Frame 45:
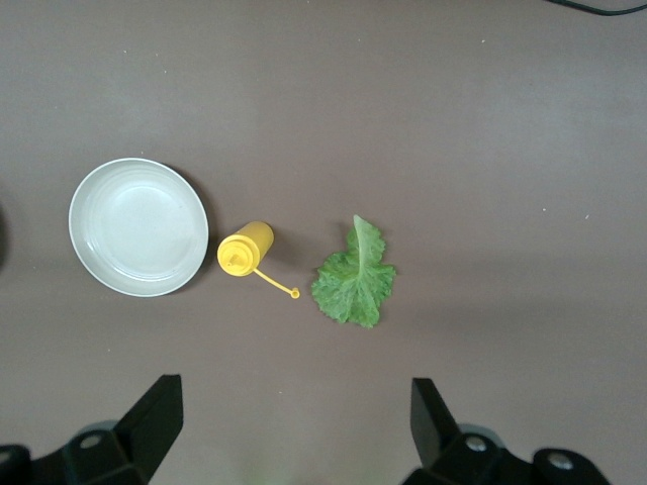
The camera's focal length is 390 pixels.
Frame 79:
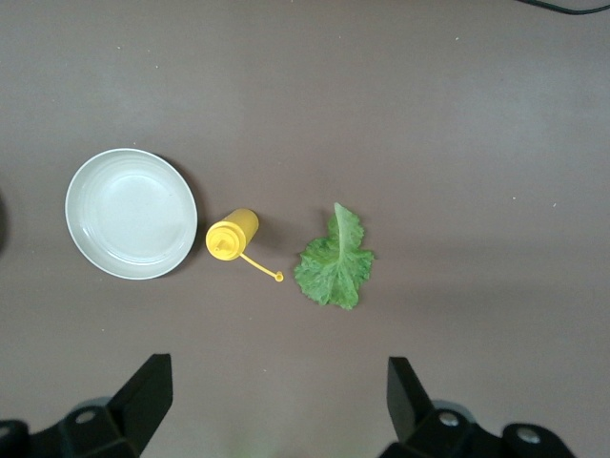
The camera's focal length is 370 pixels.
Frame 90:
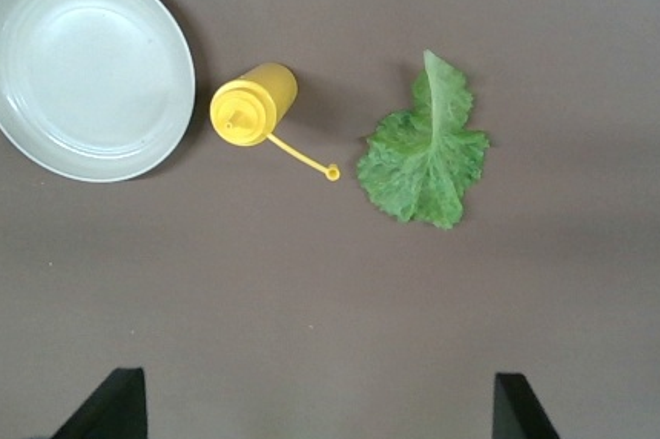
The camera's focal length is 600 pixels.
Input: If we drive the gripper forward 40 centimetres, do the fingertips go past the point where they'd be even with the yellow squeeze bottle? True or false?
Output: true
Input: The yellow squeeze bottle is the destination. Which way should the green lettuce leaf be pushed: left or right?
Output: left
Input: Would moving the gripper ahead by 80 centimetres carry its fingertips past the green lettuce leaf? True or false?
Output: true
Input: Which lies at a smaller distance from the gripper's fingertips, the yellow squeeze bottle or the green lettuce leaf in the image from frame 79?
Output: the yellow squeeze bottle
